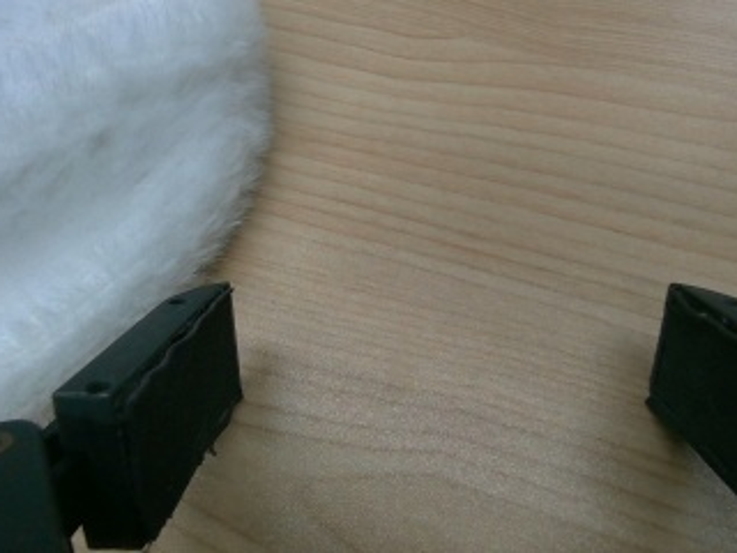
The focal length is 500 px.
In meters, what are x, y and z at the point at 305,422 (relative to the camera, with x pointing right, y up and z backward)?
(-0.012, -0.029, -0.099)

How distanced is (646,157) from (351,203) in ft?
0.252

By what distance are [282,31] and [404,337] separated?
0.106 m

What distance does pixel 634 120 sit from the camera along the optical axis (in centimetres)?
13.0

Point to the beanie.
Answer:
[61,162]

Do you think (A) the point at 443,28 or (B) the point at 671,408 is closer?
(B) the point at 671,408

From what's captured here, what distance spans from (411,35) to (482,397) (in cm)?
11.0

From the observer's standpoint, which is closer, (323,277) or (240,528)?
(240,528)

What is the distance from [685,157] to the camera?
0.124m

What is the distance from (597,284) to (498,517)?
0.177 ft

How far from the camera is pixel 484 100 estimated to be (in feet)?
0.445

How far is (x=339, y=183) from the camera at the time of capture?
0.125 metres

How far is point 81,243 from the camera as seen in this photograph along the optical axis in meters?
0.118

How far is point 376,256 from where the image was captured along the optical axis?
11.5 cm

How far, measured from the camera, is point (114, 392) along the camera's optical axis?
5.8cm

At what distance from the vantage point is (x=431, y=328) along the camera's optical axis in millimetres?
106

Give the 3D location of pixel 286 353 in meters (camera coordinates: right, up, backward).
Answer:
(-0.017, -0.016, -0.106)

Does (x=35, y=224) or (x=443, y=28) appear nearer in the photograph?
(x=35, y=224)
